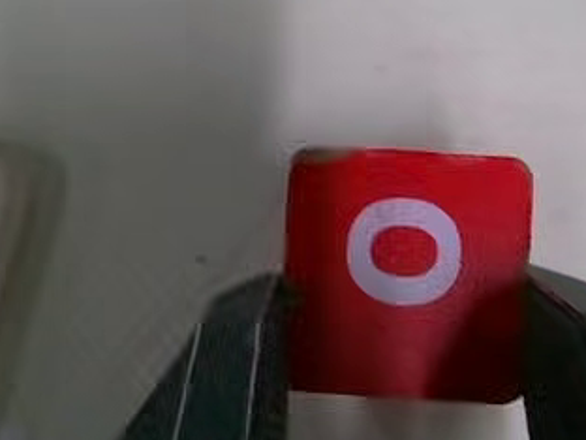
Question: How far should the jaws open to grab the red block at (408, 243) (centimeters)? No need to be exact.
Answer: 3 cm

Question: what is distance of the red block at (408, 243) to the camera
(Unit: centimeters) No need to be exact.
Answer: 9 cm

